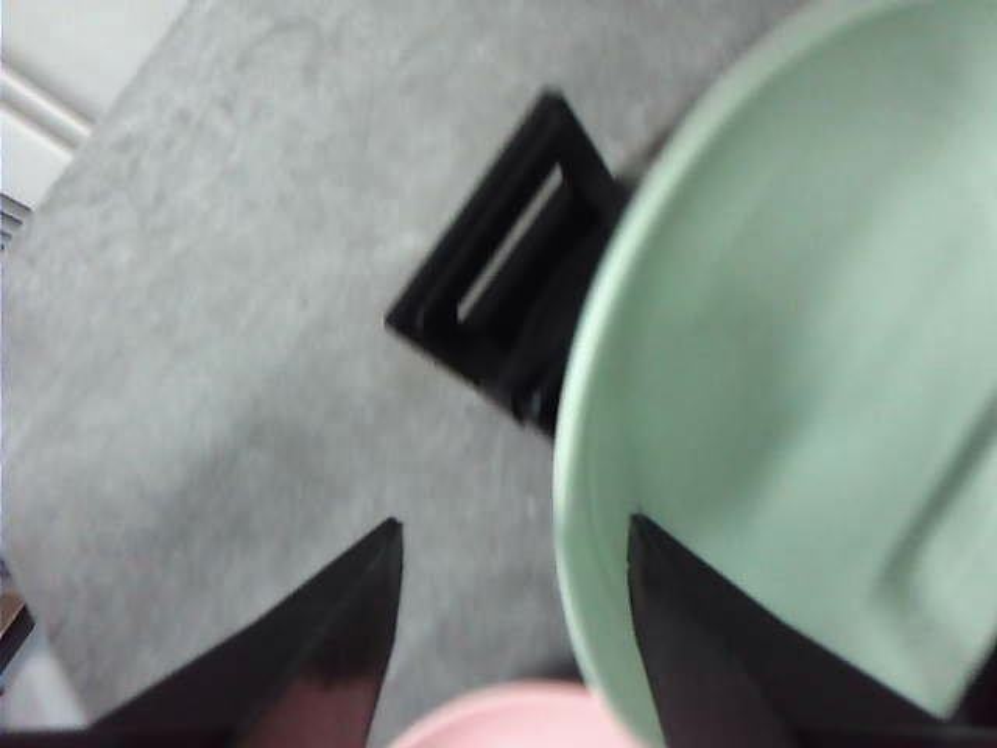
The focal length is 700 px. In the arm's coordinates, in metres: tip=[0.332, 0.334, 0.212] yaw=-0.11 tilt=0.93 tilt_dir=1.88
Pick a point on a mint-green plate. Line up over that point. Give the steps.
Mint-green plate: pixel (781, 388)
Going straight down, the gripper lands at: (572, 564)
Offset right in the image ≈ 0.039 m
Offset up in the image ≈ 0.053 m
Image right, in the arm's axes = (cos(yaw), sin(yaw)) = (cos(-0.11), sin(-0.11)) = (0.994, -0.110)
Image up, in the arm's axes = (-sin(yaw), cos(yaw)) = (0.110, 0.994)
Move = offset right · image right + offset up · image up = 0.039 · (0.994, -0.110) + 0.053 · (0.110, 0.994) = (0.045, 0.048) m
Target = tip + move = (0.332, 0.334) + (0.045, 0.048) = (0.377, 0.382) m
Distance to move = √(0.045² + 0.048²) = 0.066 m
Already lined up (within 0.02 m)? 0.066 ≥ 0.02, so no
